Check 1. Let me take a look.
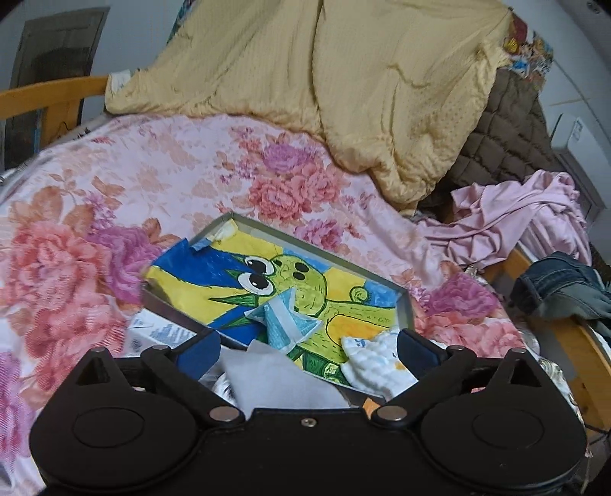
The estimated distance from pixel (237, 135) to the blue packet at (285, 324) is fifty-eight centimetres.
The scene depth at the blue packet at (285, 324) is thirty-two centimetres.
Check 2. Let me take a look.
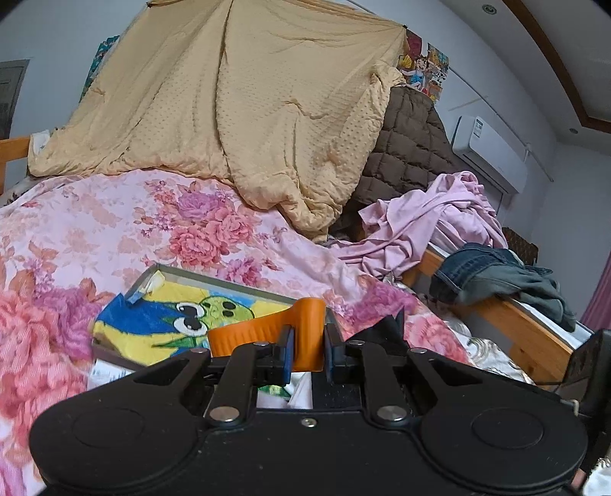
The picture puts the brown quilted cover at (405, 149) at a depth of eighty-eight centimetres.
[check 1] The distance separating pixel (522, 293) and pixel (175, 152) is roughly seventy-eight centimetres.
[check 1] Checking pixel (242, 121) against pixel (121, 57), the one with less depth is pixel (242, 121).
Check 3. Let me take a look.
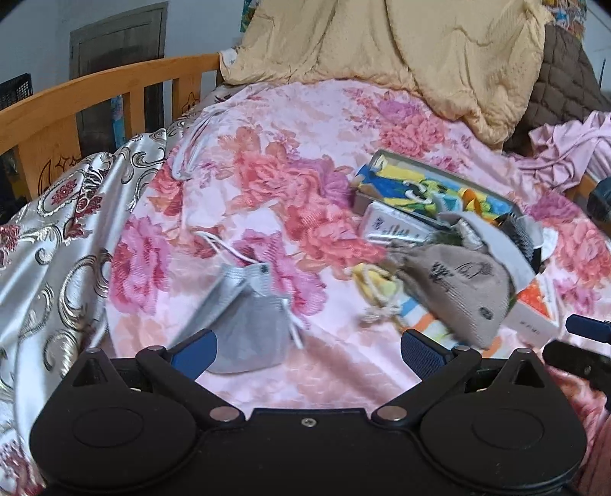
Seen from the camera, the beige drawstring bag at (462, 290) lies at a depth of twenty-three centimetres.
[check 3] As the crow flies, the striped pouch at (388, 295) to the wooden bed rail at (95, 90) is fifty-two centimetres.
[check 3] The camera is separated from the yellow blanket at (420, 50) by eighty centimetres.
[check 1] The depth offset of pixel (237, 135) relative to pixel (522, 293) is twenty-eight centimetres.
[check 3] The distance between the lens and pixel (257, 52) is eighty-five centimetres.
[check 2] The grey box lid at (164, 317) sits forty-one centimetres from the camera.
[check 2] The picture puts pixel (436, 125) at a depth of one hundred three centimetres.
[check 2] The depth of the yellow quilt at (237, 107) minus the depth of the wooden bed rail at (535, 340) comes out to fifty-four centimetres.
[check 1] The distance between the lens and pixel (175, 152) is fifty-seven centimetres.
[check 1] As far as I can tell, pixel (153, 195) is forty-four centimetres from the camera.
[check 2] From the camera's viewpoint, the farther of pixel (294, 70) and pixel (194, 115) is pixel (294, 70).
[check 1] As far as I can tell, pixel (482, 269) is sixty centimetres from the camera.
